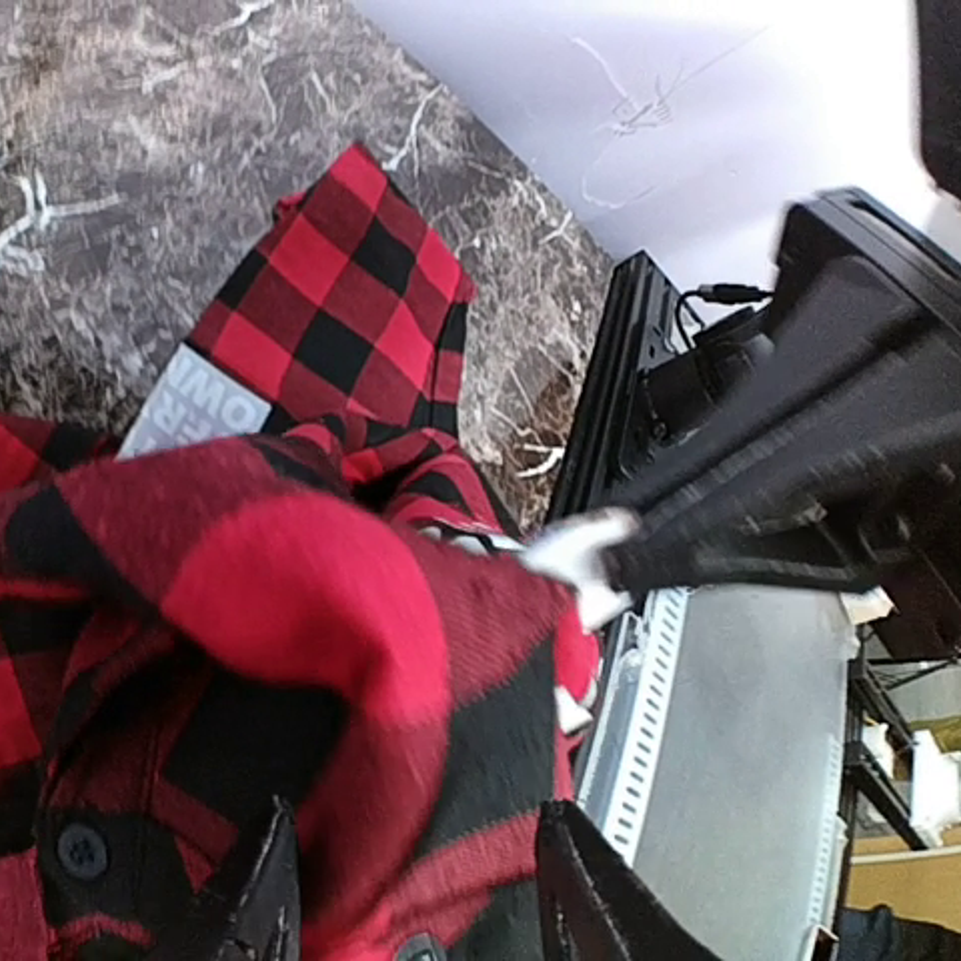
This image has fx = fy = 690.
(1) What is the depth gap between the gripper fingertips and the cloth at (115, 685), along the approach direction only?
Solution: ~4.1 cm.
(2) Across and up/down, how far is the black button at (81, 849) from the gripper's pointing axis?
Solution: 6.7 cm to the left; 3.3 cm down.
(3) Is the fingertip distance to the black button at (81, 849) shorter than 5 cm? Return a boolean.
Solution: False
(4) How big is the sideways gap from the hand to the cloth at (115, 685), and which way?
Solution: 6.0 cm to the left.
